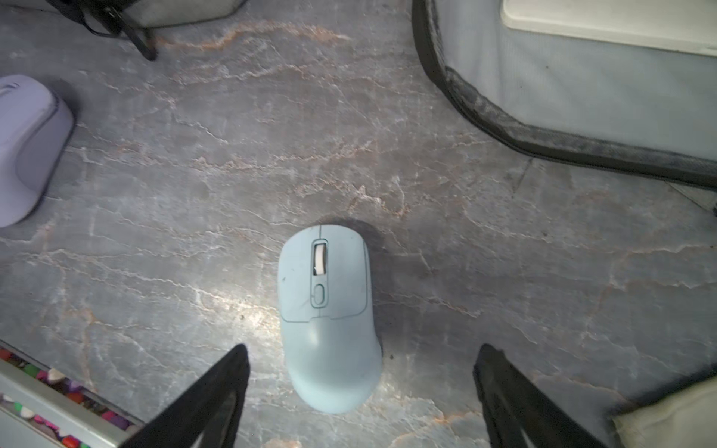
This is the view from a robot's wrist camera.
### Is the pale blue plastic computer mouse at column 326, row 321 to the gripper's left or to its right?
Should be left.

### What is the depth gap between the gripper fingertips and the pale blue plastic computer mouse at column 326, row 321, along the approach direction only? A rough figure will do.
39 mm.

